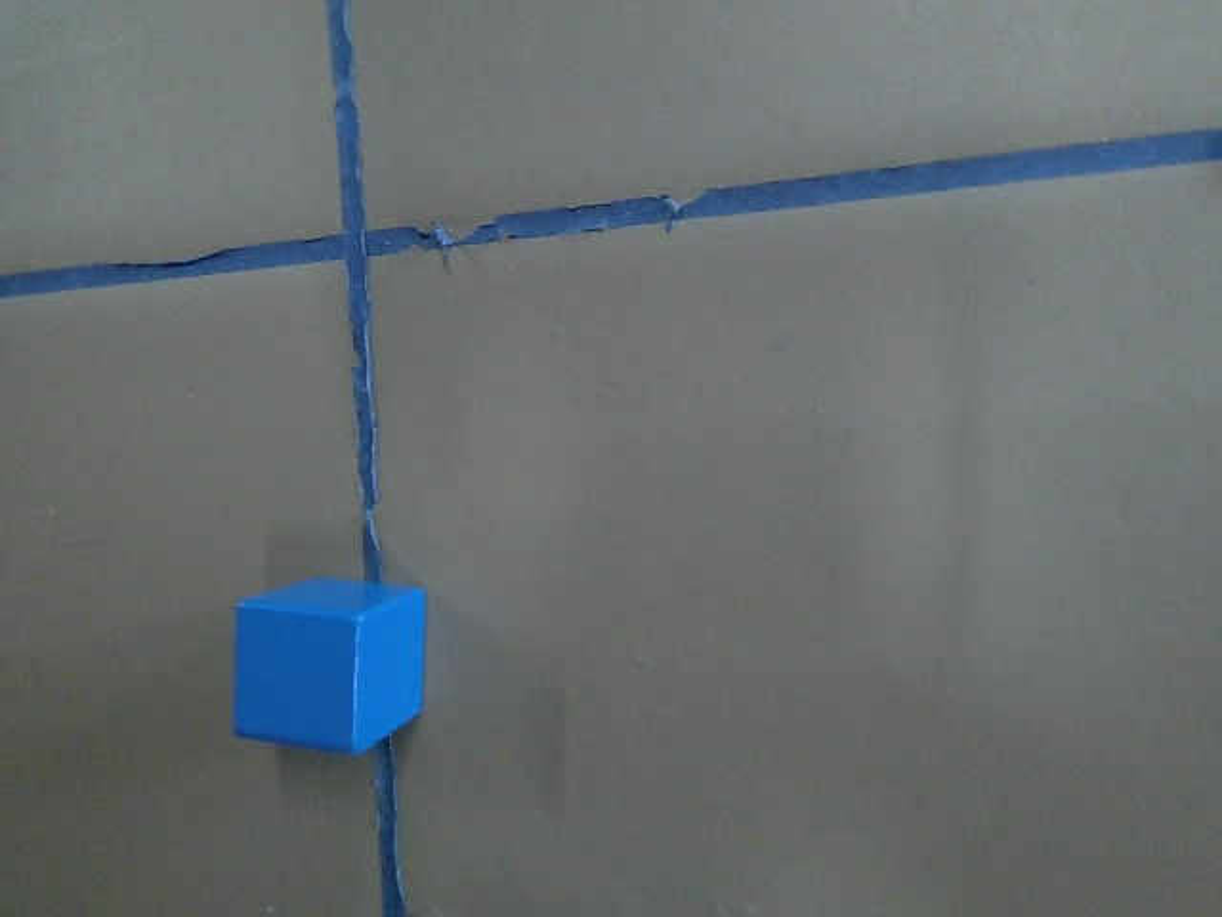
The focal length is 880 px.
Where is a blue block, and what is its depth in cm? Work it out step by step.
Location: (329, 679)
Edge pixels: (235, 662), (422, 669)
Size in pixels = sqrt((422 - 235)**2 + (669 - 662)**2) = 187 px
True size ~ 6.6 cm
Distance = focal length * true size / size in pixels = 880 * 6.6 / 187 = 31.1 cm
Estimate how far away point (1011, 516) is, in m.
0.294
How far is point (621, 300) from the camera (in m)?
0.322
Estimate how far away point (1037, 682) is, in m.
0.294
